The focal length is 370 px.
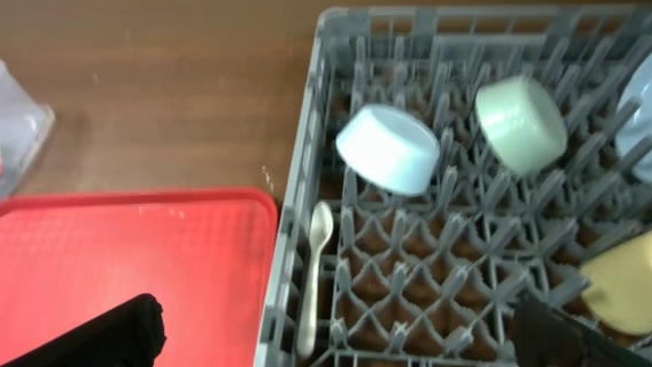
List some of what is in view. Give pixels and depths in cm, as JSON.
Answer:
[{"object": "spoon", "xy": [314, 272], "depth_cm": 38.9}, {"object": "yellow cup", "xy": [648, 279], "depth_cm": 29.6}]

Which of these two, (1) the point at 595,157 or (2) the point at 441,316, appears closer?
(2) the point at 441,316

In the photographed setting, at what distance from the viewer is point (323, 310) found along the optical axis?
39.5cm

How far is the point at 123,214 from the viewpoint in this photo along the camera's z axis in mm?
492

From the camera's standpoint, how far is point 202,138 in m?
0.56

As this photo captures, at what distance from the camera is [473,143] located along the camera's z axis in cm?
48.2

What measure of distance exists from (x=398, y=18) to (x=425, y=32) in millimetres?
45

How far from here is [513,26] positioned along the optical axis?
0.51m

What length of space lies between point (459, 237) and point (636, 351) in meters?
0.19

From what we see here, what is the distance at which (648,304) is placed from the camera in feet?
0.99

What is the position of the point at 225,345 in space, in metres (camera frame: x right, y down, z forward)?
(-0.106, 0.171, 0.393)

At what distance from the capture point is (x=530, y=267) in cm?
39.2

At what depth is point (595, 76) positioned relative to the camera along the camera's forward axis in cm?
48.4

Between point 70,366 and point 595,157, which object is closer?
point 70,366

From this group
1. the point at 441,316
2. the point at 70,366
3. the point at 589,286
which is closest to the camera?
the point at 70,366

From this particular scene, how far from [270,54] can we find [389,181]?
38.4 centimetres

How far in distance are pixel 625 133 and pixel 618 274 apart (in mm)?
208

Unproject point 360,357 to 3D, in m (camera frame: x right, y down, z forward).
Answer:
(0.034, 0.171, 0.364)
